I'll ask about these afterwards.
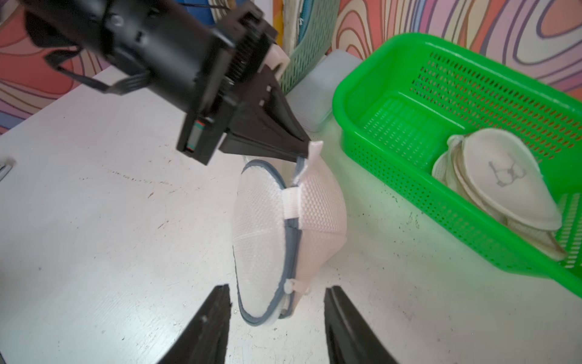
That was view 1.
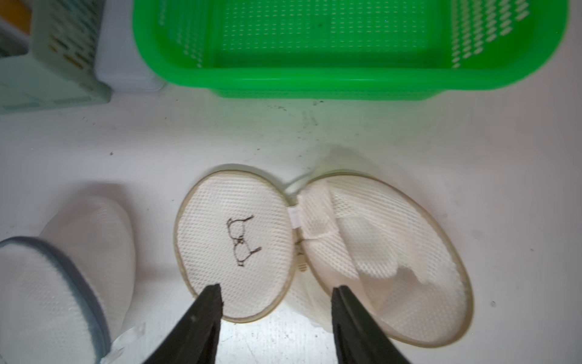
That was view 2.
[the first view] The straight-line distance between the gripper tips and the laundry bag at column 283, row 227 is 0.07m.
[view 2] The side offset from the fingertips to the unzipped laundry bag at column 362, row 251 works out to 0.09m right.
